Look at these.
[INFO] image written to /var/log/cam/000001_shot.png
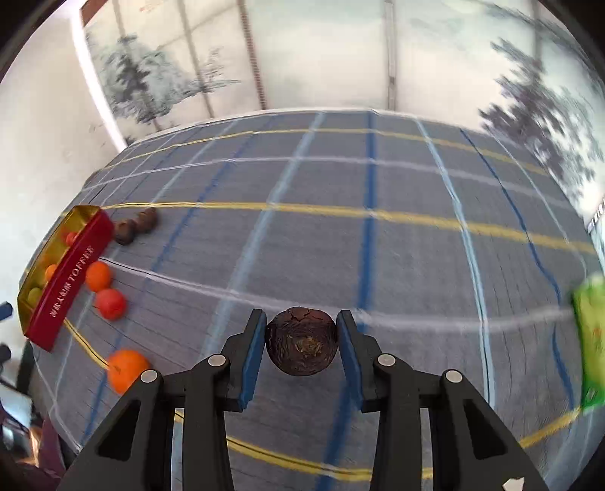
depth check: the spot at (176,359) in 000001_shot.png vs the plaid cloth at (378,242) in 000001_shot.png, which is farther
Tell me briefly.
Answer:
The plaid cloth at (378,242) in 000001_shot.png is further away.
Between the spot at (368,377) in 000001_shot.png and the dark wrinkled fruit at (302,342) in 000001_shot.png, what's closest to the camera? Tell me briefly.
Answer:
The spot at (368,377) in 000001_shot.png is nearer.
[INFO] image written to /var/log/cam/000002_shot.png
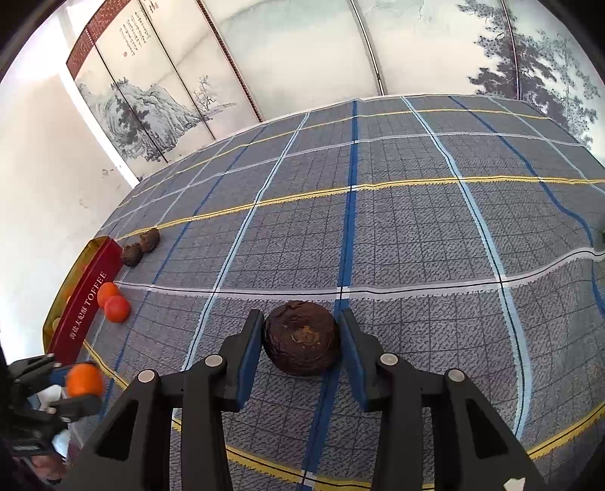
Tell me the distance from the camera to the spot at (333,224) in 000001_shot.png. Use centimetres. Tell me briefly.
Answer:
The camera is 21.7 centimetres from the spot at (333,224) in 000001_shot.png.
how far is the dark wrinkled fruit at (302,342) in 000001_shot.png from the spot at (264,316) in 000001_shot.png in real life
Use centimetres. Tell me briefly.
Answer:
About 2.3 centimetres, straight-line.
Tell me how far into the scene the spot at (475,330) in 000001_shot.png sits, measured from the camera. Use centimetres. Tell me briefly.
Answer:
Estimated at 13.3 centimetres.
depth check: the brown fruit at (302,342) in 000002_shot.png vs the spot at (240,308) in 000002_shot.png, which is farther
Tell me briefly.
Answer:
The spot at (240,308) in 000002_shot.png is more distant.
